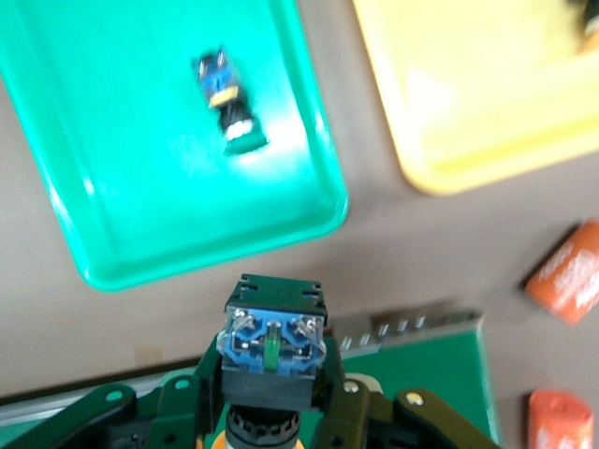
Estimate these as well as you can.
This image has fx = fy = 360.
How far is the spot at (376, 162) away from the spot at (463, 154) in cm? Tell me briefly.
Roughly 7.4 centimeters in a straight line.
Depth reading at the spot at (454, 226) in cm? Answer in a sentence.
It's 32.3 centimeters away.
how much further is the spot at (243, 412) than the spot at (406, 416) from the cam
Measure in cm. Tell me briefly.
Close to 3.4 centimeters.
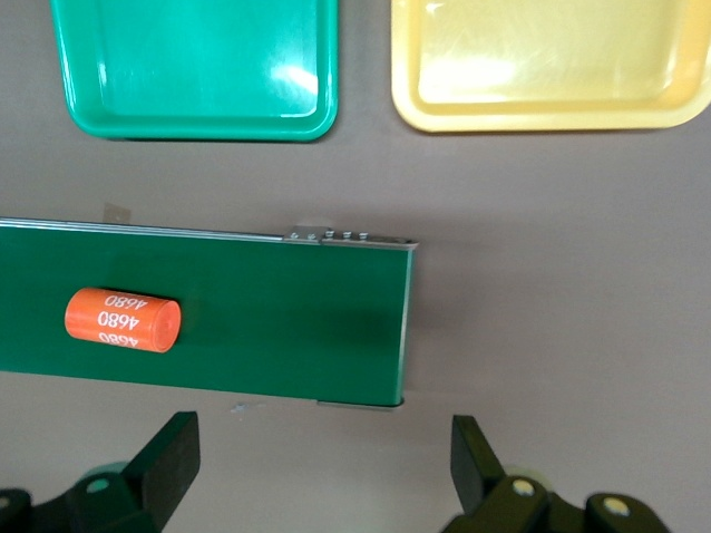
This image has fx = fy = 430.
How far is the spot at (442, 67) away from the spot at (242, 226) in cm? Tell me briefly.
Roughly 24.4 centimeters in a straight line.
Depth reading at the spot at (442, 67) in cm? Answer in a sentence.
It's 38.2 centimeters away.
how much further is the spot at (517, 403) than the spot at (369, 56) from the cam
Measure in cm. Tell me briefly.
Close to 7.6 centimeters.
